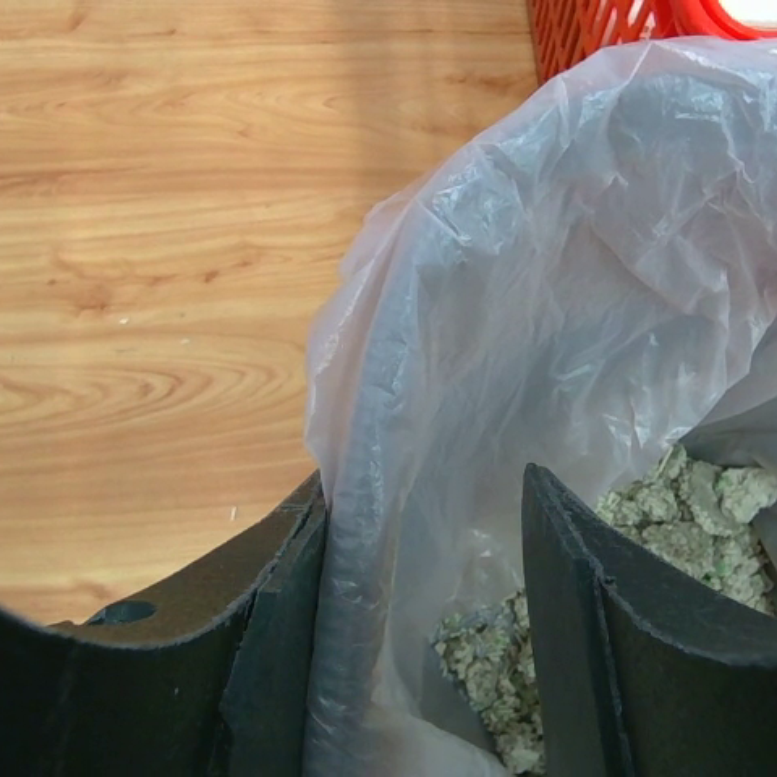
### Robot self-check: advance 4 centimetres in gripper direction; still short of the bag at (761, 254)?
yes

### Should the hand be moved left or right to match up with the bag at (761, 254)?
right

